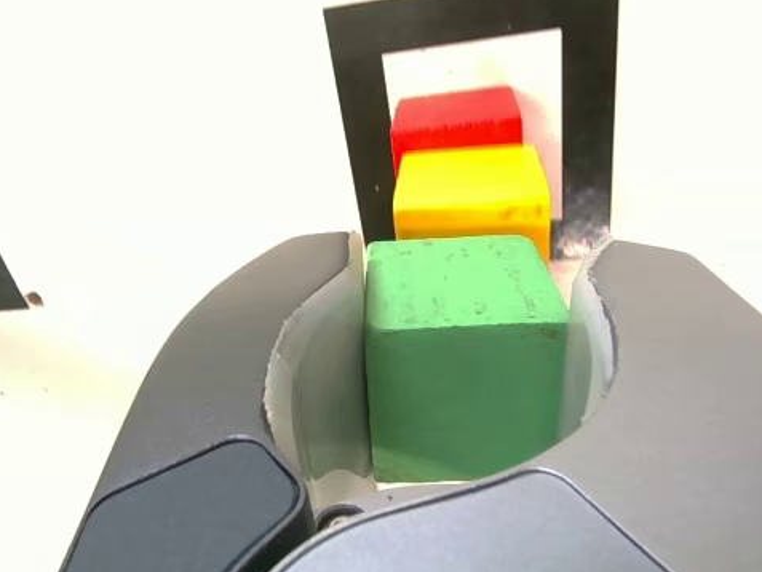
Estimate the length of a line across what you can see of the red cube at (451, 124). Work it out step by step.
True size ≈ 4.1 cm
Opposite edges: (391, 137), (521, 111)
Size in the image = sqrt((521 - 391)^2 + (137 - 111)^2) = 133 px
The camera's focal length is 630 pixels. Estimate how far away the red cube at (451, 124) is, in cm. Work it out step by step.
Depth = focal length * true size / size in the image = 630 * 4.1 / 133 = 19.4 cm
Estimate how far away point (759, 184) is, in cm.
22.8
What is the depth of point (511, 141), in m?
0.19
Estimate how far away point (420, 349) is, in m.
0.11
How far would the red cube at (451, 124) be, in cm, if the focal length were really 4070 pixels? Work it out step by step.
Depth = focal length * true size / size in the image = 4070 * 4.1 / 133 = 125.5 cm
